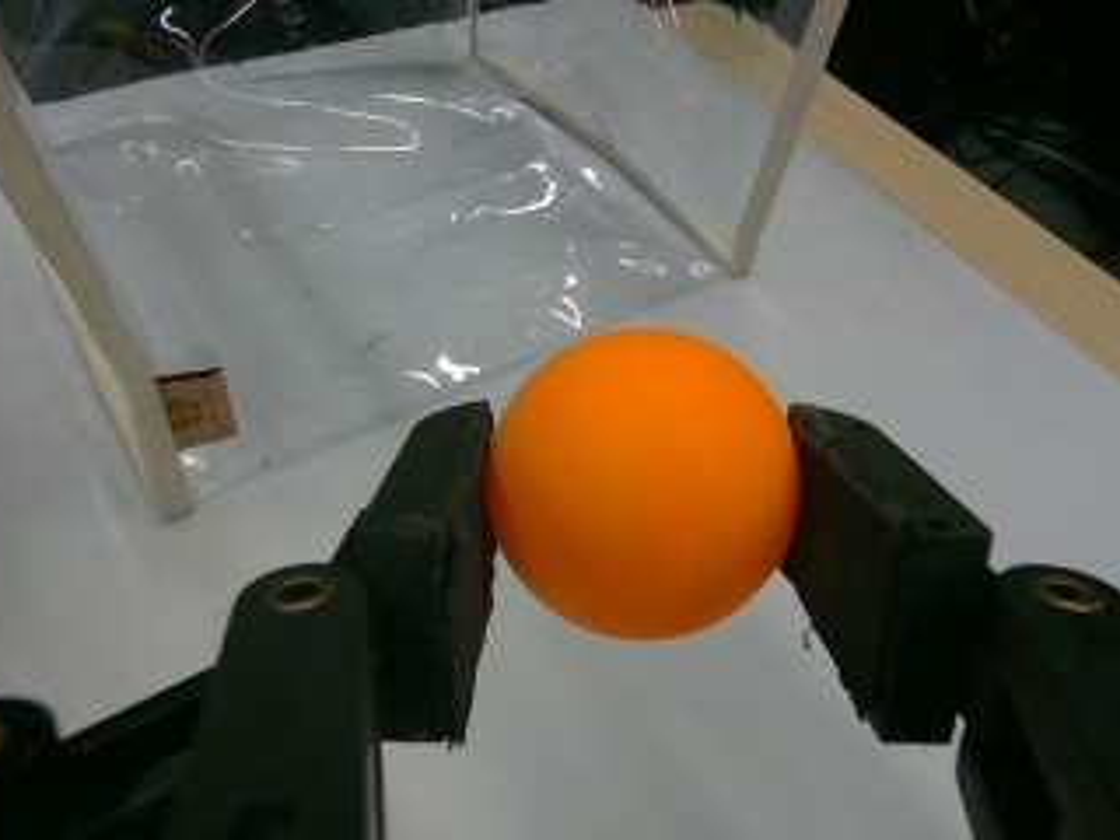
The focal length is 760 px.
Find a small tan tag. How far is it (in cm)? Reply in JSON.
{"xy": [194, 393], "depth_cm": 20.8}
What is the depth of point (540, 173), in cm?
36.2
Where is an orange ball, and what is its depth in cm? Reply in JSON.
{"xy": [642, 481], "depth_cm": 7.1}
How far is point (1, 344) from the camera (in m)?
0.269
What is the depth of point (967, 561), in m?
0.066
